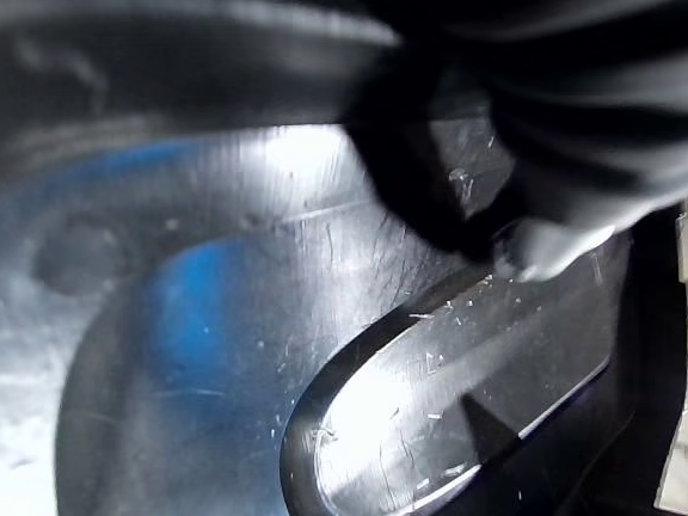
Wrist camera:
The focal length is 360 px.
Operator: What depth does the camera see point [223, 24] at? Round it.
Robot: ~8 cm
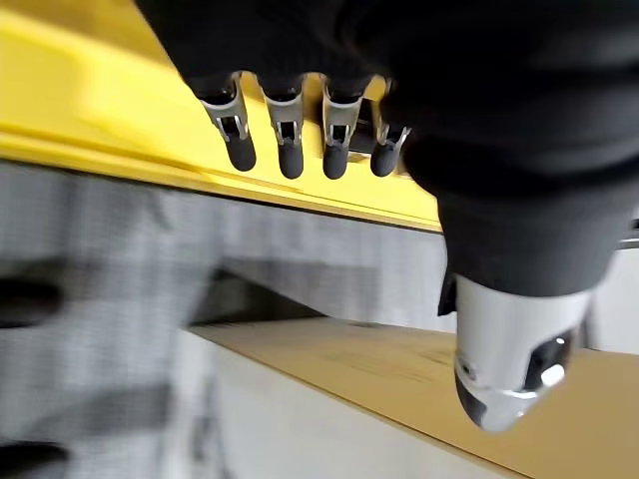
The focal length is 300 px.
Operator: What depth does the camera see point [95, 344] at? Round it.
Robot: ~48 cm
